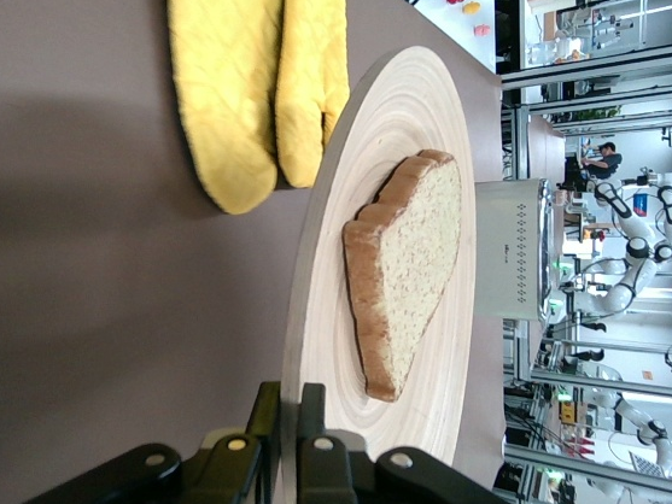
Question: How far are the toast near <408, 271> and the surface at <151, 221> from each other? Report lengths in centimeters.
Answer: Roughly 17 cm.

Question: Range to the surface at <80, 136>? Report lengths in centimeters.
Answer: Roughly 26 cm.

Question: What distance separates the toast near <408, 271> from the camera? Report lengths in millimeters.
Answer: Roughly 256 mm.

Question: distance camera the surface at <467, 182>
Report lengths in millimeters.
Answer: Roughly 356 mm.

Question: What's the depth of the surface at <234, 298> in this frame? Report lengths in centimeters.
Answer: Roughly 38 cm.

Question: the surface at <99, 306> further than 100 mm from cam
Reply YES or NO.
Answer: YES.

